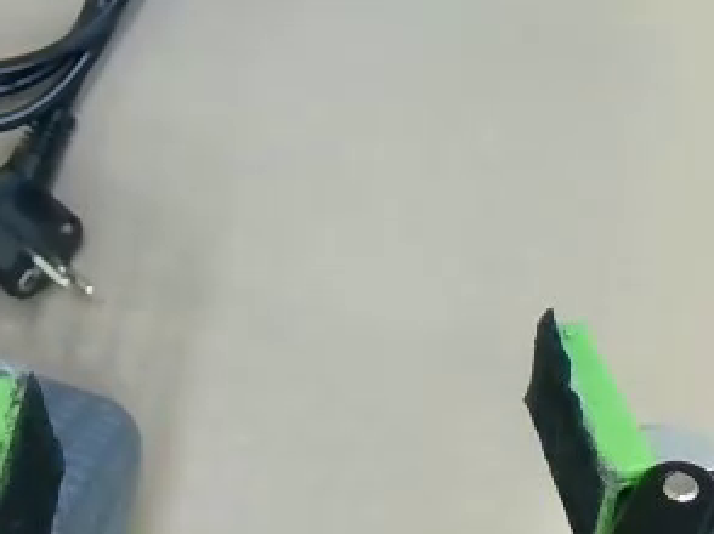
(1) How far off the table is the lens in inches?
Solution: It's 12.7 inches up.
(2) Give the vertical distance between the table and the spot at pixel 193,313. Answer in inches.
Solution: Its height is 0.0 inches.
